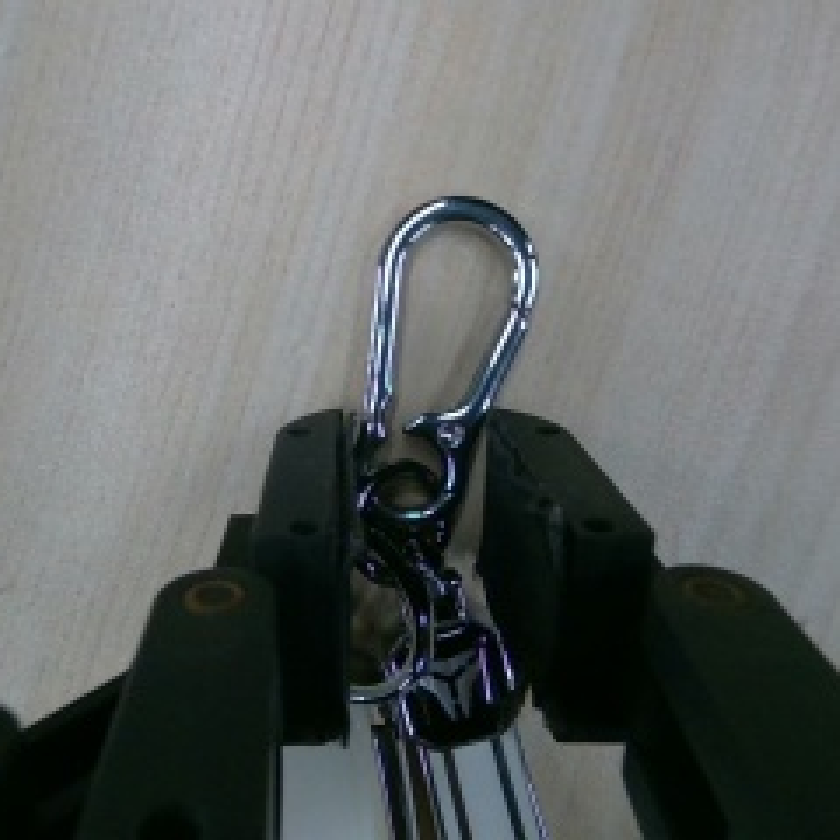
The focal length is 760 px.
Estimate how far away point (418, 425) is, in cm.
9.3
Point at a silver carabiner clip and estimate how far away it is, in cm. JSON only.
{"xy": [446, 428], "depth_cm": 9.2}
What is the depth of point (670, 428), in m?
0.109
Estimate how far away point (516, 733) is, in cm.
8.8
